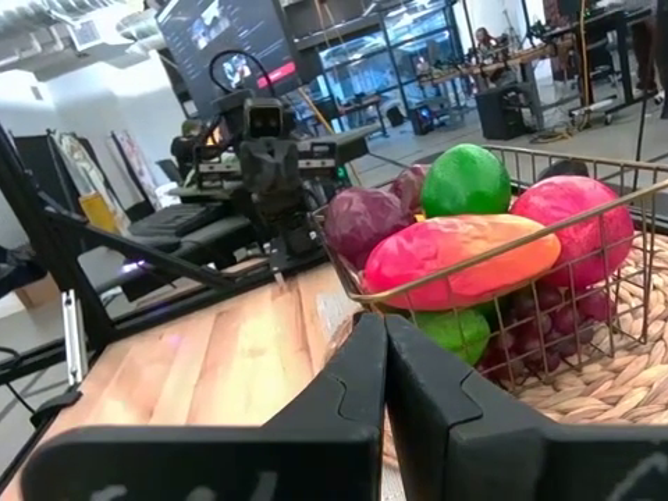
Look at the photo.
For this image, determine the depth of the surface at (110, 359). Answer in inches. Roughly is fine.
The depth is 27 in.
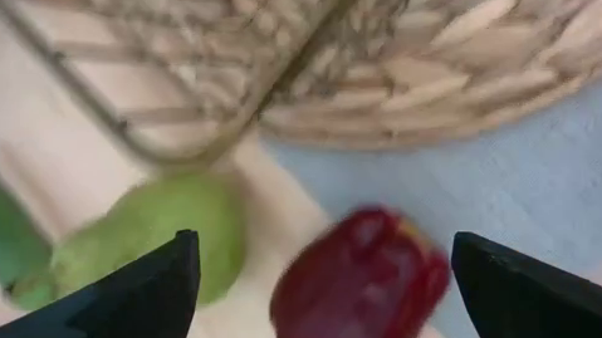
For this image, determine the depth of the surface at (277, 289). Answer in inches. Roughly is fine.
The depth is 8 in.
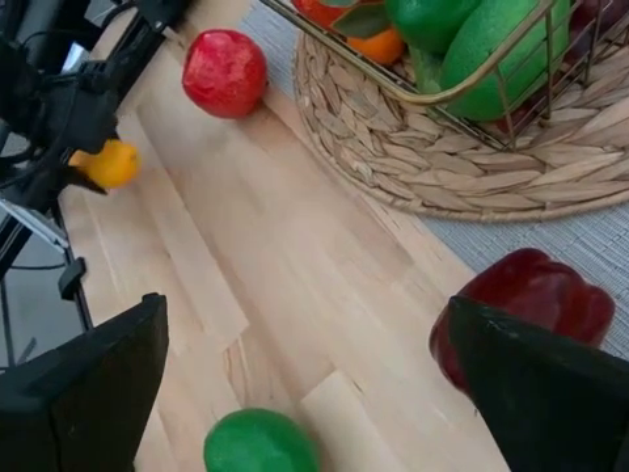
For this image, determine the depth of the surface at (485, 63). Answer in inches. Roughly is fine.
The depth is 6 in.
